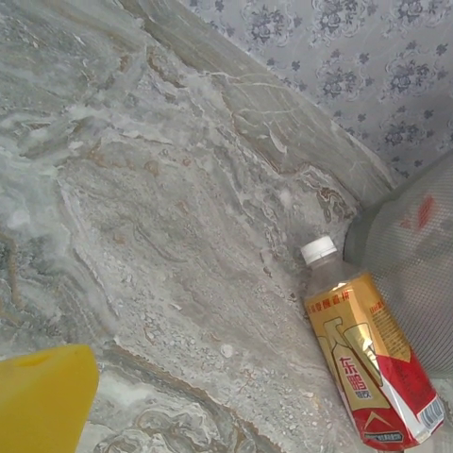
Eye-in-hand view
> To make space for a caption beside the bottle at (393, 403), away from the white cap at (321, 247), should the image be padded on the right or left edge?
Right
> Would sliding the bottle at (393, 403) a little leftward in the image bring it nearer to the white cap at (321, 247)?
Yes
